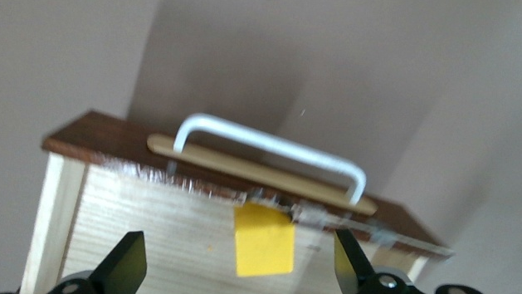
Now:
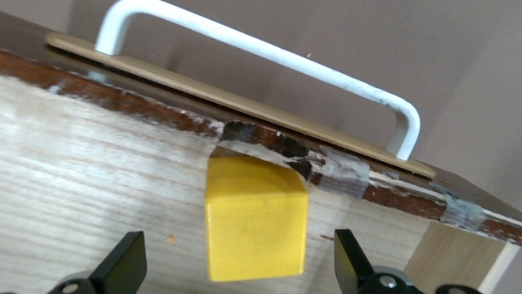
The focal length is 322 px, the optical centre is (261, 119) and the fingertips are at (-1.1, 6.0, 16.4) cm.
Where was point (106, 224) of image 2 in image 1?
[169, 239]
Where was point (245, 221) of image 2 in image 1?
[257, 242]
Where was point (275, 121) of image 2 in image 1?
[274, 185]
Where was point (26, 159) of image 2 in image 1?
[122, 201]
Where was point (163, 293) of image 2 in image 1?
[203, 283]
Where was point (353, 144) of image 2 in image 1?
[323, 194]
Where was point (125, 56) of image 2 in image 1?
[187, 146]
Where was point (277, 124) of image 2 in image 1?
[276, 187]
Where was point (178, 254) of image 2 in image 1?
[213, 258]
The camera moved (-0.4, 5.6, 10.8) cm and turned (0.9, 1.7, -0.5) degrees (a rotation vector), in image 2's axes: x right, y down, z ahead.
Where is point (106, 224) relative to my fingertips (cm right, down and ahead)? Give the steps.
Match in image 1: (169, 239)
Lens distortion: small
Without the rotation = (169, 239) rotated by (-0.9, -1.7, 0.5) degrees = (157, 245)
Disparity in x = 157 - 106 = 51 px
Pixels from centre = 157 - 261 = -104 px
Depth = (focal length * move right - pixels from centre * move ahead) / disparity = (322 * (-0.4) - (-104) * 10.8) / 51 = (-128.8 - (-1123.2)) / 51 = 994.4 / 51 = 19.5 cm
Right of the camera = (x - centre x) * depth / focal length = (106 - 261) * 19.5 / 322 = -9.4 cm
Down from the camera = (y - centre y) * depth / focal length = (224 - 119) * 19.5 / 322 = 6.4 cm
From the fingertips = (right, down, depth) - fingertips = (-9.4, 6.4, 19.5) - (-1.1, 6.0, 16.4) = (-8.3, 0.4, 3.1) cm
Would closing now pinch that exact spot? no
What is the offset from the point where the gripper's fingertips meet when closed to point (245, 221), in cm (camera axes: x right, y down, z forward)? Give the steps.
Match in image 1: (257, 242)
Lens distortion: small, but the shift is too small to rely on once the turn is undone
Depth by eye: about 14.0 cm
Right of the camera = (x - centre x) * depth / focal length = (245 - 261) * 14.0 / 322 = -0.7 cm
Down from the camera = (y - centre y) * depth / focal length = (221 - 119) * 14.0 / 322 = 4.4 cm
From the fingertips = (right, down, depth) - fingertips = (-0.7, 4.4, 14.0) - (-1.1, 6.0, 16.4) = (0.4, -1.6, -2.4) cm
Would closing now pinch that exact spot? maybe
